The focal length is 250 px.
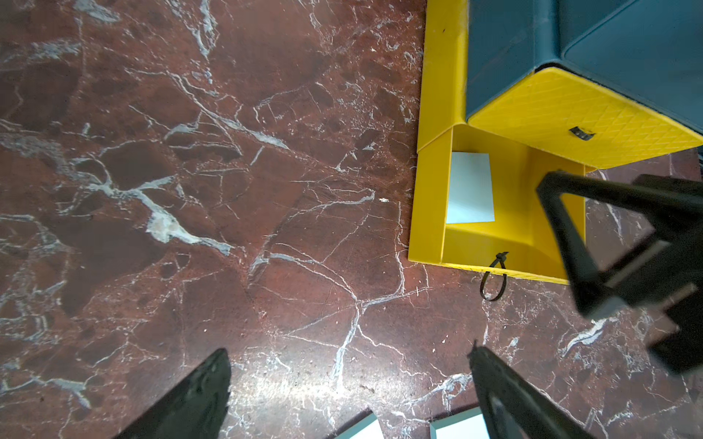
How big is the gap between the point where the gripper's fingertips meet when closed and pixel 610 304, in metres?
0.130

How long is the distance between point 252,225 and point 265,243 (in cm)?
1.9

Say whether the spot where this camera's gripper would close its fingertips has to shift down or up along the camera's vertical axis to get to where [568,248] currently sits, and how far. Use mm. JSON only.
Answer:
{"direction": "up", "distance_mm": 35}

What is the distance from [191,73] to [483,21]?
0.262 meters

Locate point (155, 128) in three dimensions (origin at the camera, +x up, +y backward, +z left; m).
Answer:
(0.073, -0.211, 0.167)

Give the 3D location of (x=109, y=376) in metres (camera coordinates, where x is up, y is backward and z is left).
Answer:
(-0.109, -0.181, 0.178)

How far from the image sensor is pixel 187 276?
20.4 cm

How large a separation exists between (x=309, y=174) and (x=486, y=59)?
17.7 centimetres

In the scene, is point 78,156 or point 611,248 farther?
point 611,248

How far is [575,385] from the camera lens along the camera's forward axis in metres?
0.319

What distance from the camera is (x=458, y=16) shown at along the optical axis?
240mm

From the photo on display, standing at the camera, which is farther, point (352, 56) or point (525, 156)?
point (525, 156)

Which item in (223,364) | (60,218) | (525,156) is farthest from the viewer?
(525,156)

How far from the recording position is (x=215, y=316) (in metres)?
0.207

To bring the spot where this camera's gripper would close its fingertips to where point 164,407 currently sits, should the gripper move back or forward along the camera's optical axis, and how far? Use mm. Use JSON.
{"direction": "back", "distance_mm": 29}

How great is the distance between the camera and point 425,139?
0.266 meters

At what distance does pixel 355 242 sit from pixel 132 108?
224 mm

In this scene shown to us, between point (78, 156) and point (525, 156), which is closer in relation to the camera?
point (78, 156)

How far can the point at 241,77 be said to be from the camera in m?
0.239

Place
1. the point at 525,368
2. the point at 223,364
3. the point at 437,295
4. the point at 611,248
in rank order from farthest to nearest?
the point at 611,248 > the point at 525,368 > the point at 437,295 > the point at 223,364

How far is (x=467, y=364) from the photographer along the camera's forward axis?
0.274m

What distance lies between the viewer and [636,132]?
0.198 meters

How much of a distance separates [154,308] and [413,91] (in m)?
0.331

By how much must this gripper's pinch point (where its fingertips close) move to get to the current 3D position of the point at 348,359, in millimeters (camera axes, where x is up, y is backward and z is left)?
(-76, -140, 2)

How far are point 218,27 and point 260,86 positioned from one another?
0.064m

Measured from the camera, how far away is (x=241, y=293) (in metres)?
0.215

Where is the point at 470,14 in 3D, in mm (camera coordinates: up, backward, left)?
(179, -229, -112)
